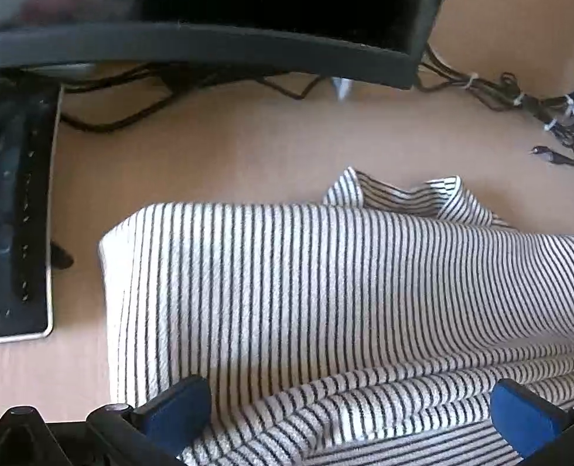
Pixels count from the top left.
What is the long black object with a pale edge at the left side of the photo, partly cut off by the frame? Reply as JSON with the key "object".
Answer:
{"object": "keyboard"}
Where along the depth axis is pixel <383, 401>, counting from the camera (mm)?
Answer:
147
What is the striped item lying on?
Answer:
a tan desk surface
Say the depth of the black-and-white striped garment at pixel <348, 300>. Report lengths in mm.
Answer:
169
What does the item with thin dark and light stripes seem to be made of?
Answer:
woven fabric
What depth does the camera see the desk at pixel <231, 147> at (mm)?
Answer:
277
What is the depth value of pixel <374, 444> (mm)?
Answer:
150
